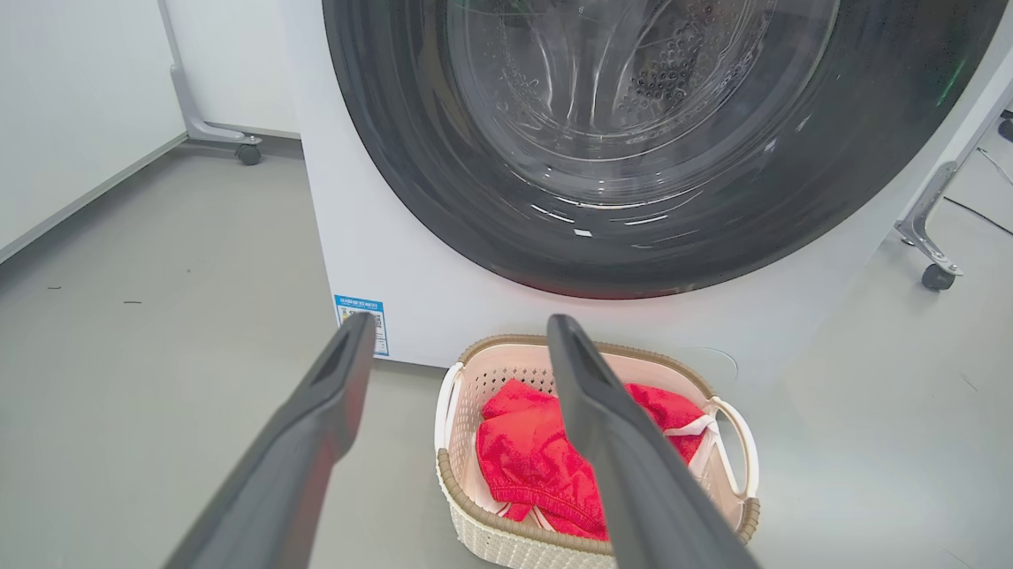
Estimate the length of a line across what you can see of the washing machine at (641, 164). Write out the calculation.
Real span ≈ 57.9 cm
Endpoints: (307, 164), (936, 164)
Span in the image = 936 − 307 = 629 px
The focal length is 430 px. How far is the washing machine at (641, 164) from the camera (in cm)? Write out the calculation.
Depth = focal length × real span / span in the image = 430 × 57.9 / 629 = 39.6 cm
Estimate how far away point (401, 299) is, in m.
0.535
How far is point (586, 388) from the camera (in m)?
0.079
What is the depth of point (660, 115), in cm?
39.2
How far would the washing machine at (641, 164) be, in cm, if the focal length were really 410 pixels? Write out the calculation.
Depth = focal length × real span / span in the image = 410 × 57.9 / 629 = 37.7 cm
